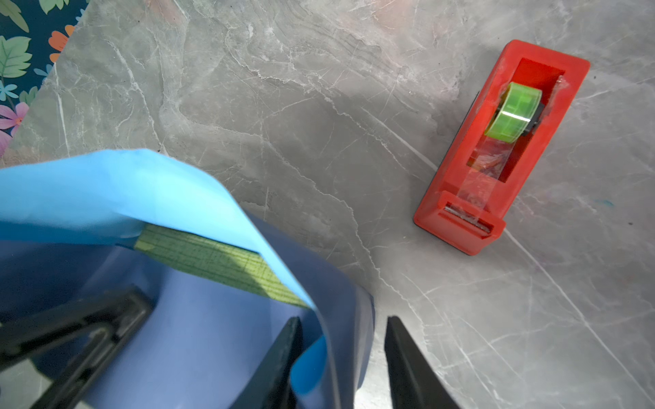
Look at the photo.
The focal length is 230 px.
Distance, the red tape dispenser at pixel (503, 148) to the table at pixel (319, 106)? 19.6 centimeters
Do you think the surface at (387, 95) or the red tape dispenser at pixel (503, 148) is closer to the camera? the red tape dispenser at pixel (503, 148)
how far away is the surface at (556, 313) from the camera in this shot 18.8 centimeters
